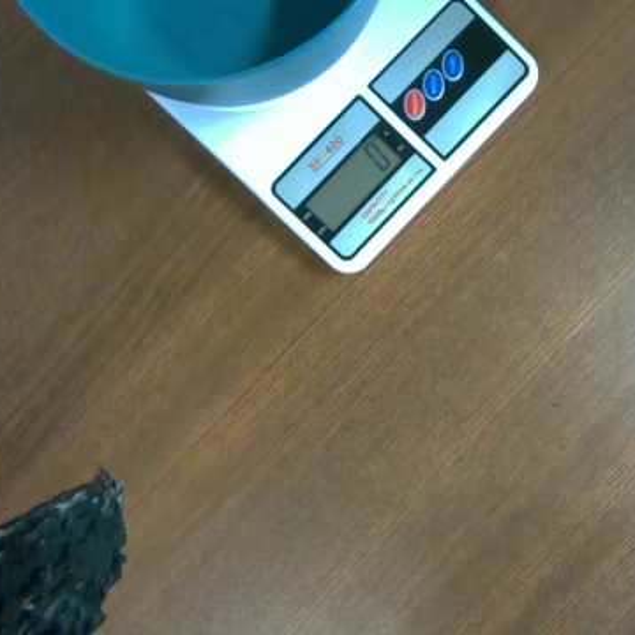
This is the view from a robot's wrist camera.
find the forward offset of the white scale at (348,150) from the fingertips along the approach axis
233 millimeters

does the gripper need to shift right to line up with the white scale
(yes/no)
No

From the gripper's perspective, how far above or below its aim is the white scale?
Up 20 millimeters

